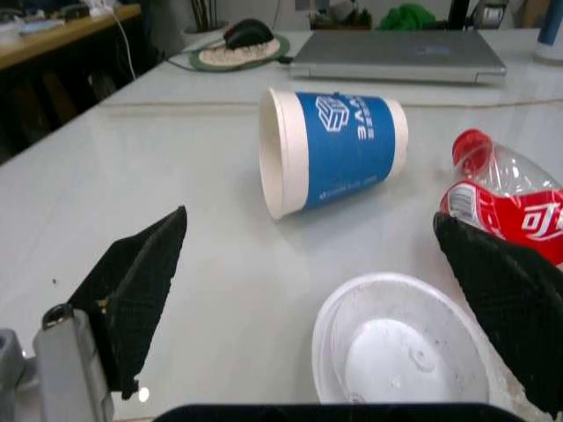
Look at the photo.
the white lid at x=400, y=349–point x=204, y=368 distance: 0.120 meters
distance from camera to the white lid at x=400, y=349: 0.171 meters
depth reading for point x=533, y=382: 0.076 meters
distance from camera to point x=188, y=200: 0.285 meters
